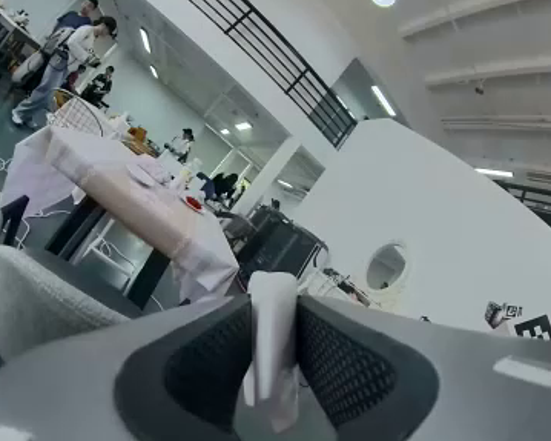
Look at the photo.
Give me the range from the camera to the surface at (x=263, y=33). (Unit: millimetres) About 3238 mm.
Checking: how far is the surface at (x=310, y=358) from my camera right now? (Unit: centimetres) About 9.7 cm.
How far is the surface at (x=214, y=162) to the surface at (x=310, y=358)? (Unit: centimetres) About 577.8 cm.
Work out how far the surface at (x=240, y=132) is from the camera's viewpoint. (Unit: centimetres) About 512.6 cm.
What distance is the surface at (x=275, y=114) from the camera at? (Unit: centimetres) About 372.3 cm.
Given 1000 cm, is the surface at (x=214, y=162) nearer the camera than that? Yes.
